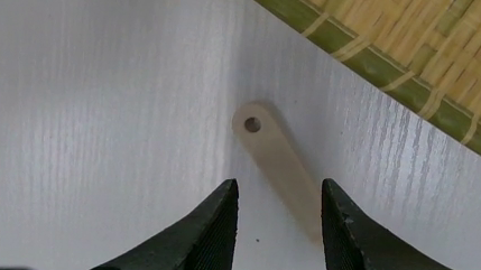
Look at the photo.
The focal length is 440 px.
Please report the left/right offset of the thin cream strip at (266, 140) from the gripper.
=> 0.4 centimetres to the left
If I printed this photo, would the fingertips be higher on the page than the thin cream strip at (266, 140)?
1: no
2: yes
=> 1: no
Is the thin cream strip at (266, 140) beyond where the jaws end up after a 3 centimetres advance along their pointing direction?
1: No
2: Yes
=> 1: No
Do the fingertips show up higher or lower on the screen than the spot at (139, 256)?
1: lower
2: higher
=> 2: higher
